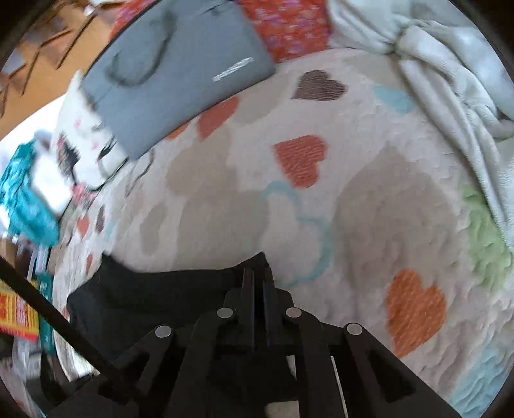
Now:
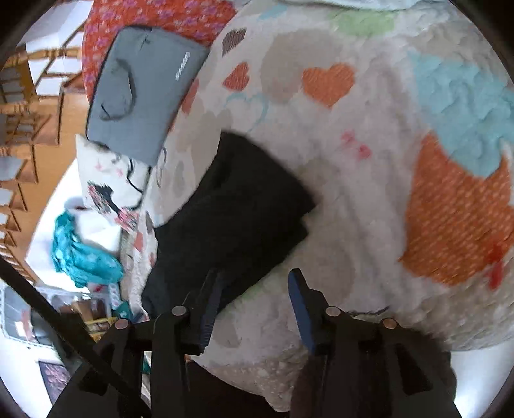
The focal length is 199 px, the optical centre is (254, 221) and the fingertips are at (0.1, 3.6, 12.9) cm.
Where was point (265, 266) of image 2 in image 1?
out of view
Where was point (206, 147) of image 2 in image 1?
[206, 228]
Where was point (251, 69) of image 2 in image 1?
[328, 164]
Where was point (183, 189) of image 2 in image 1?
[154, 249]
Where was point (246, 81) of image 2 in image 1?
[312, 179]
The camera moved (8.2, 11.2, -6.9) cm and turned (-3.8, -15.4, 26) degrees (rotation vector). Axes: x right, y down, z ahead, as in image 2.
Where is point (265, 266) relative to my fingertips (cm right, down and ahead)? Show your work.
Match in image 1: out of view, so can't triangulate
Estimated depth ≈ 16.7 cm
Right of the camera = (x − centre x) × depth ÷ focal length = (265 − 254) × 16.7 ÷ 199 = 0.9 cm
Down from the camera = (y − centre y) × depth ÷ focal length = (266 − 221) × 16.7 ÷ 199 = 3.8 cm
From the fingertips = (right, down, depth) − fingertips = (0.9, 3.8, 16.7) − (0.1, 3.6, 12.9) = (0.8, 0.2, 3.8) cm
Would closing now pinch that exact spot? no
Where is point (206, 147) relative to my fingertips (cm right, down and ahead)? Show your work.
Match in image 1: (206, 228)
Lens distortion: too large to triangulate
Estimated depth ≈ 27.8 cm
Right of the camera ≈ -7.2 cm
Down from the camera ≈ -11.3 cm
From the fingertips = (right, down, depth) − fingertips = (-7.2, -11.3, 27.8) − (0.1, 3.6, 12.9) = (-7.3, -14.9, 14.9) cm
Would closing now pinch that exact spot? no
